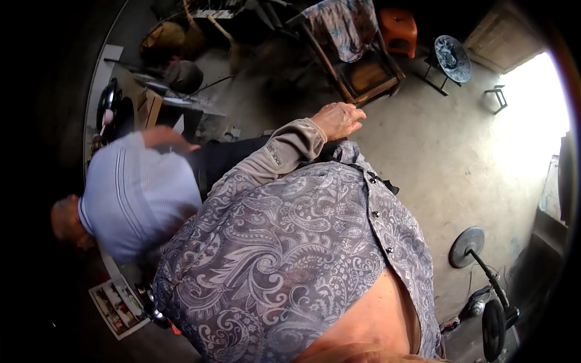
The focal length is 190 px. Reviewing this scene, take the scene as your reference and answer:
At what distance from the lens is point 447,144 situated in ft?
3.006

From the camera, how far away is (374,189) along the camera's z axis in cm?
22.0

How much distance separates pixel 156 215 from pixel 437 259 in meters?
1.745

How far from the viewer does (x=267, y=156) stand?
341 mm

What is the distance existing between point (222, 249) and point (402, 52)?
4.921ft

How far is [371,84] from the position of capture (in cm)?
83.4

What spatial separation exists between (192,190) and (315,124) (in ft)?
1.509

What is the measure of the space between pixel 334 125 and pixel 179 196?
0.488 meters

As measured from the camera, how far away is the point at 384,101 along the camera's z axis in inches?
42.36

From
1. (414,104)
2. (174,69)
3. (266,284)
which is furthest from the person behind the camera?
(174,69)

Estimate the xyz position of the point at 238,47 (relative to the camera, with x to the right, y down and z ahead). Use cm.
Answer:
(-39.0, -103.8, 118.4)

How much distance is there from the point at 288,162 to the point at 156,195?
0.410m

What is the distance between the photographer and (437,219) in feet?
3.319

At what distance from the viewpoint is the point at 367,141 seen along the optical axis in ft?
3.879

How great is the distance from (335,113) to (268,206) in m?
0.248

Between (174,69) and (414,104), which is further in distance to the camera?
(174,69)

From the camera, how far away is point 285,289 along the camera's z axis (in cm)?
13.0

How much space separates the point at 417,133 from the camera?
1.015 m

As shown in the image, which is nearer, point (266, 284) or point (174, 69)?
point (266, 284)

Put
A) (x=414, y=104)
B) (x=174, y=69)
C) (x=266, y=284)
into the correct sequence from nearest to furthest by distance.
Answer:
(x=266, y=284), (x=414, y=104), (x=174, y=69)

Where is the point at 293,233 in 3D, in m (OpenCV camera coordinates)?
(0.005, 0.050, 0.166)

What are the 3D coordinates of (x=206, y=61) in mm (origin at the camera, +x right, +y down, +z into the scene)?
(-913, -1303, 1638)
